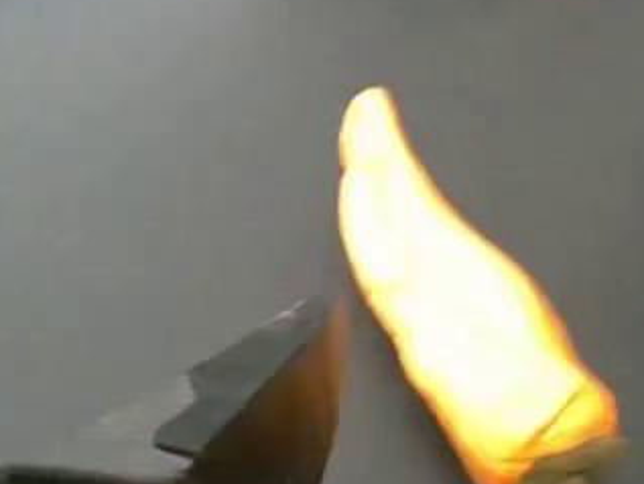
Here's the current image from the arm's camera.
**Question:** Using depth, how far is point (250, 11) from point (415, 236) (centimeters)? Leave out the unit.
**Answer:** 15.2

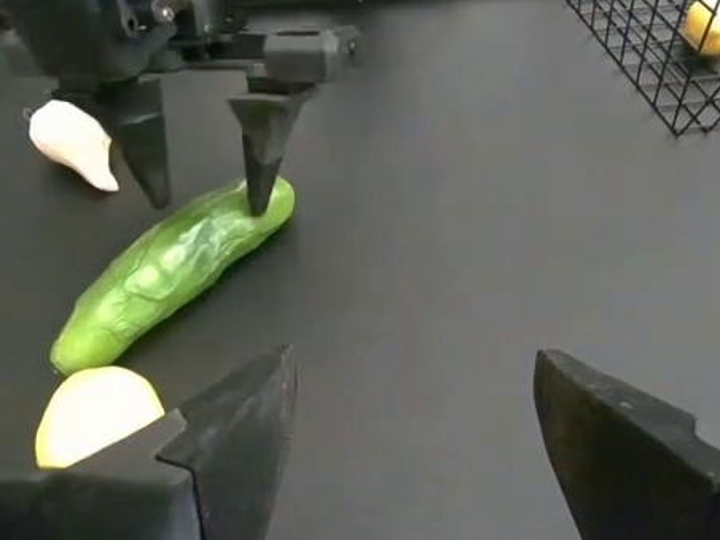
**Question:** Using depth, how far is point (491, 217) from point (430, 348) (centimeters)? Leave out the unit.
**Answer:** 10.6

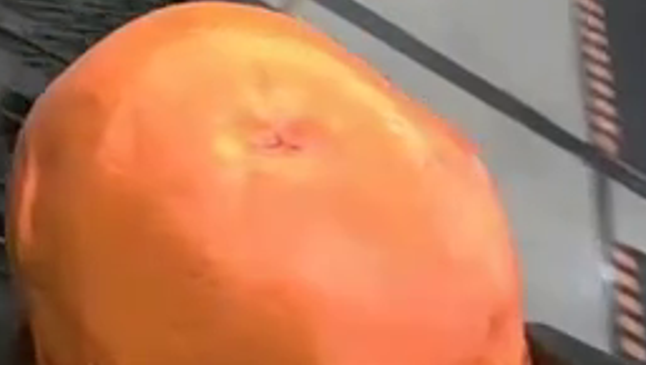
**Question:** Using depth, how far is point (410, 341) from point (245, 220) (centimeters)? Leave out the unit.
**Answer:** 2.0

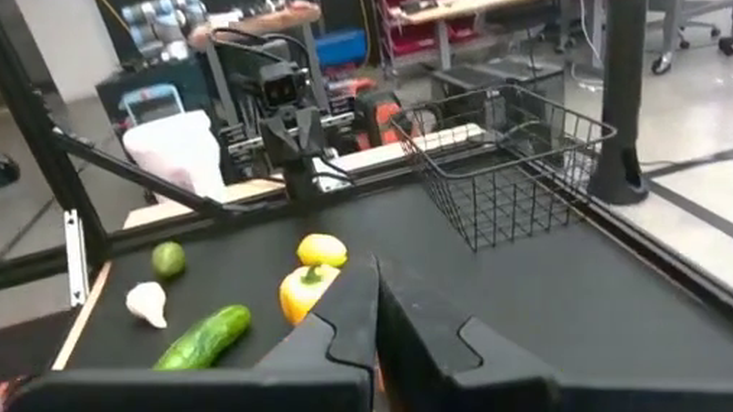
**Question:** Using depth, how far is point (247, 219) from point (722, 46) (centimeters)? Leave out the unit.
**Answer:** 389.2

